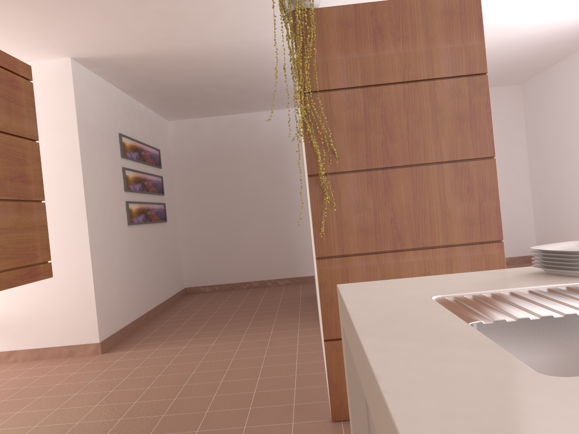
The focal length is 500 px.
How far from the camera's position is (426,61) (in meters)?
2.39

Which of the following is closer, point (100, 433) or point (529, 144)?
point (100, 433)

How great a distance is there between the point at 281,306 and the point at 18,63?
368cm

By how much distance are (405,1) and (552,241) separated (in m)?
5.25

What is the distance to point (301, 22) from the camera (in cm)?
239

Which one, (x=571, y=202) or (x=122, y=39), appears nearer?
(x=122, y=39)

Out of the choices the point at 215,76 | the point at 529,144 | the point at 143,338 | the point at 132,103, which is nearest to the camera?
the point at 143,338

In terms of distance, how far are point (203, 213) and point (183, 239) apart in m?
0.48

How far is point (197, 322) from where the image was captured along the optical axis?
5.14 metres

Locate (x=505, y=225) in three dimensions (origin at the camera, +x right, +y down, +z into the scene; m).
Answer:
(3.04, 0.12, 7.05)

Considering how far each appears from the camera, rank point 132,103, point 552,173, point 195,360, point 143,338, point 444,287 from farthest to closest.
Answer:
point 552,173 → point 132,103 → point 143,338 → point 195,360 → point 444,287

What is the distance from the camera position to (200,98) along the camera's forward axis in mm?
6027

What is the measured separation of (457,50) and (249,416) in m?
2.10

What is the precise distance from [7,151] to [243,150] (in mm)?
4739

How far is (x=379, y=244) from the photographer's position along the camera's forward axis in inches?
94.9

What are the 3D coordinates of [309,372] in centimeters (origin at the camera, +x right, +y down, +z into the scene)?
(13, 100, 321)

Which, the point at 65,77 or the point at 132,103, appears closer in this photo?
the point at 65,77

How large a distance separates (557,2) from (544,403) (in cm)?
438

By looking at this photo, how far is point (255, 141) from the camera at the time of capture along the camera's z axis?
715 cm

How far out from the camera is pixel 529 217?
23.1ft

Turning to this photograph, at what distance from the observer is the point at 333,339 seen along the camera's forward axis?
2.45 m

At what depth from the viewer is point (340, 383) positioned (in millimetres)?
2428

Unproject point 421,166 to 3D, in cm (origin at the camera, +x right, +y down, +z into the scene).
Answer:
(63, -24, 240)
